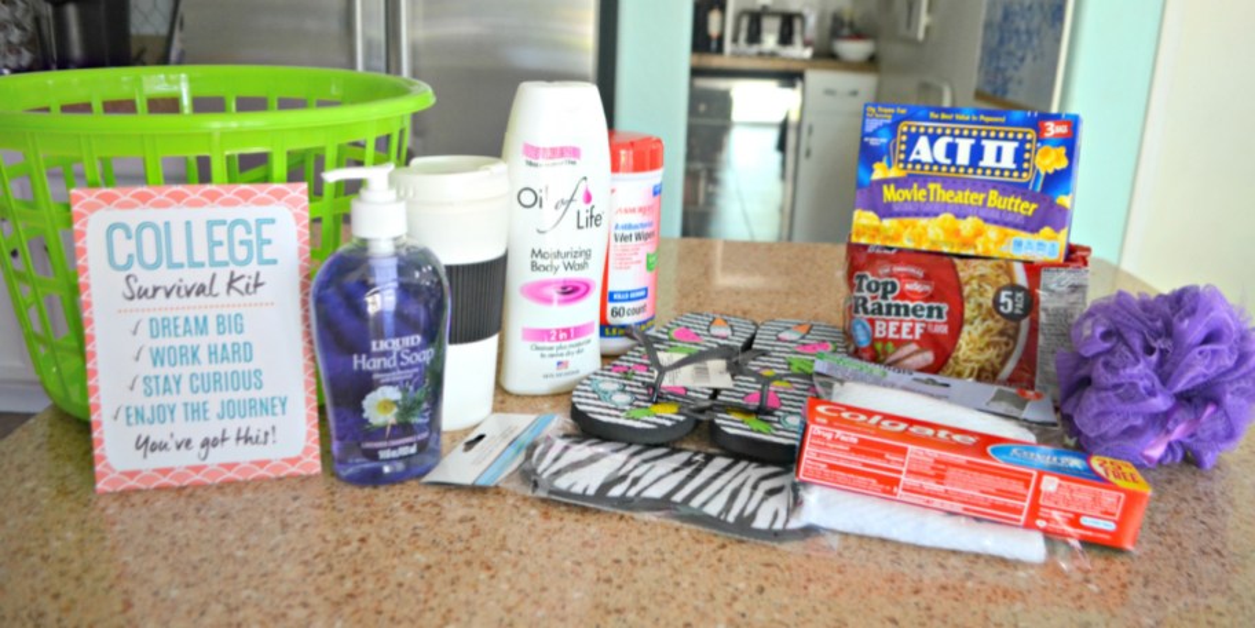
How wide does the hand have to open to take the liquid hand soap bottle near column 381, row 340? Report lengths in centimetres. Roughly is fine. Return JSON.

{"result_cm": 8}

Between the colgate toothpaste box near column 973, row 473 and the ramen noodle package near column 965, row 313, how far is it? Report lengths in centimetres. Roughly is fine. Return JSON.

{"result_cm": 23}

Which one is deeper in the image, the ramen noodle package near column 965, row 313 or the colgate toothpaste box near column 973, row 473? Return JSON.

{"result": "ramen noodle package"}

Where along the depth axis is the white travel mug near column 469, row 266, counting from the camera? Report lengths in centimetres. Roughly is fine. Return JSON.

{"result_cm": 94}

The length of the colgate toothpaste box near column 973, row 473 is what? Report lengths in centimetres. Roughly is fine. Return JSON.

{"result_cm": 21}

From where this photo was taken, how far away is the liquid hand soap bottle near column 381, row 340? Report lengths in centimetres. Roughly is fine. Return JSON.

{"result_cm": 85}

